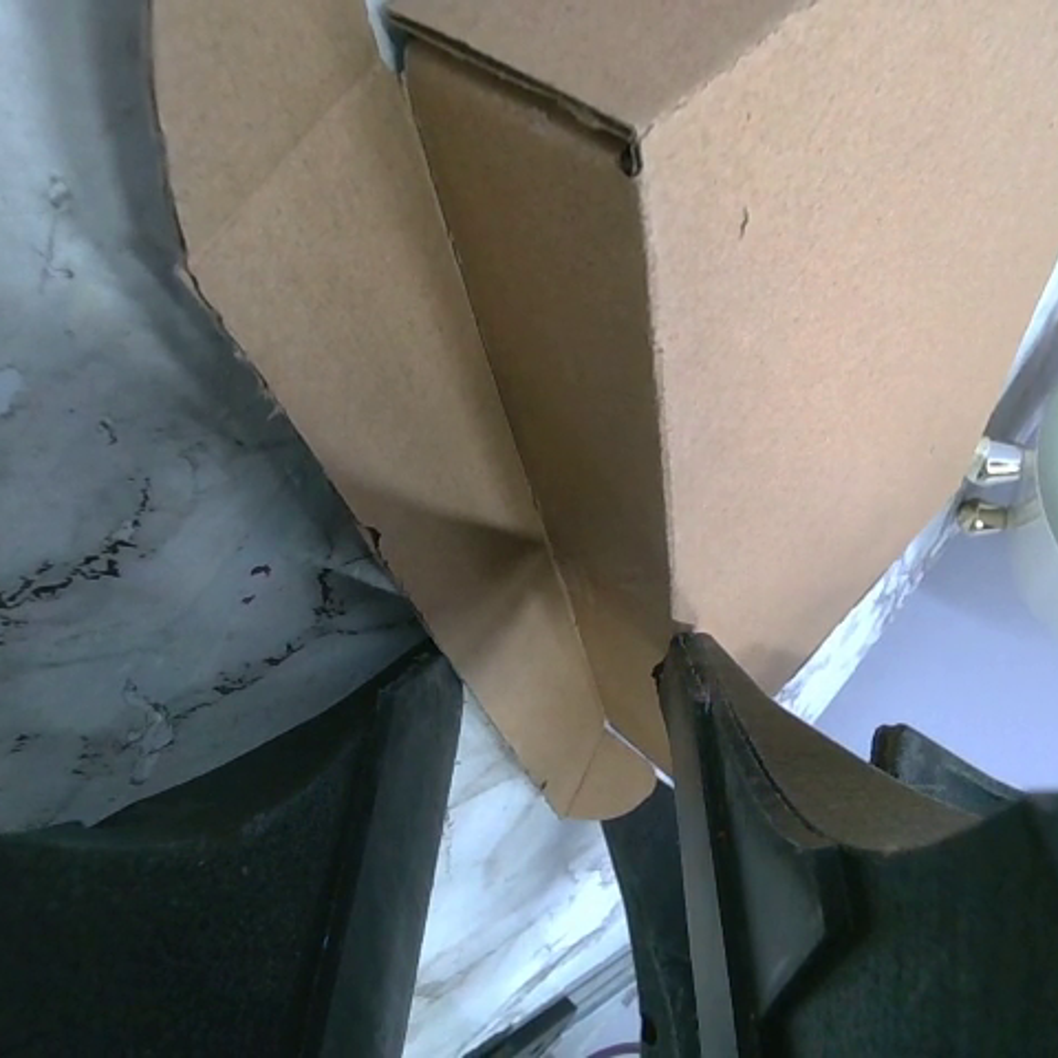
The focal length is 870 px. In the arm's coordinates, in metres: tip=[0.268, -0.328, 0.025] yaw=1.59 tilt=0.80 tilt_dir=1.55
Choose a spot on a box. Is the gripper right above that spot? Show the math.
Box: pixel (757, 232)
Spot straight below the gripper: (521, 615)
Offset right in the image ≈ 0.016 m
Offset up in the image ≈ 0.080 m
Image right, in the arm's axes = (cos(yaw), sin(yaw)) = (cos(1.59), sin(1.59)) = (-0.019, 1.000)
Image up, in the arm's axes = (-sin(yaw), cos(yaw)) = (-1.000, -0.019)
Move = offset right · image right + offset up · image up = 0.016 · (-0.019, 1.000) + 0.080 · (-1.000, -0.019) = (-0.080, 0.014) m
Target = tip + move = (0.268, -0.328) + (-0.080, 0.014) = (0.188, -0.314) m
Distance to move = √((-0.080)² + 0.014²) = 0.081 m
Lined up (within 0.02 m)? 0.081 ≥ 0.02, so no
